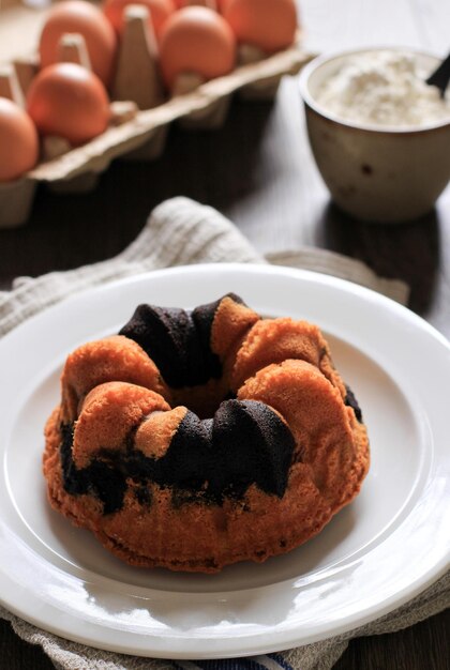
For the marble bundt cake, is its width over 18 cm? no
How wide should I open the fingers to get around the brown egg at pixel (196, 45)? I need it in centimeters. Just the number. 4.4
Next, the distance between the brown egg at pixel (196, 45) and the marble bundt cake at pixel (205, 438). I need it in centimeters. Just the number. 35.8
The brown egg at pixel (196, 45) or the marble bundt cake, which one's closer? marble bundt cake
